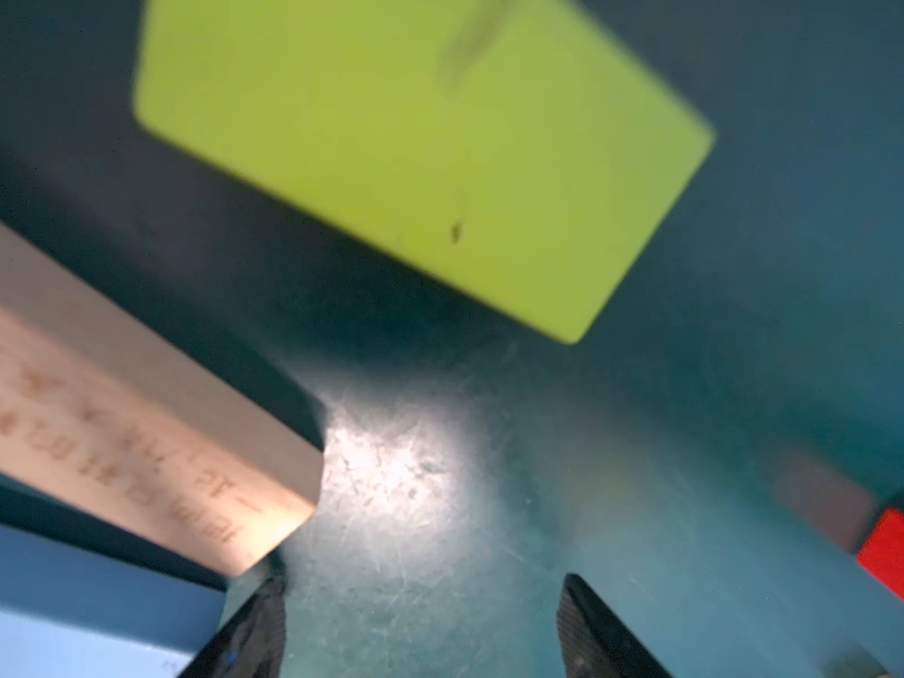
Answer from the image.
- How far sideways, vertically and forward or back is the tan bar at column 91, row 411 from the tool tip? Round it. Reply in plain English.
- You'd move 2 inches left, 2 inches up and 1 inch back.
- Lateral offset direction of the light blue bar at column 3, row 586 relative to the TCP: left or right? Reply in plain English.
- I'm going with left.
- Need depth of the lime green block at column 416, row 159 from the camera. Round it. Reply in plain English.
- Estimated at 2 inches.
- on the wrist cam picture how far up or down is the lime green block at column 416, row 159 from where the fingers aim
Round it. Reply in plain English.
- Approximately 3 inches up.
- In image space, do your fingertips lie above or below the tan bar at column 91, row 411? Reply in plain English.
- The fingertips appear below the tan bar at column 91, row 411 in the picture.
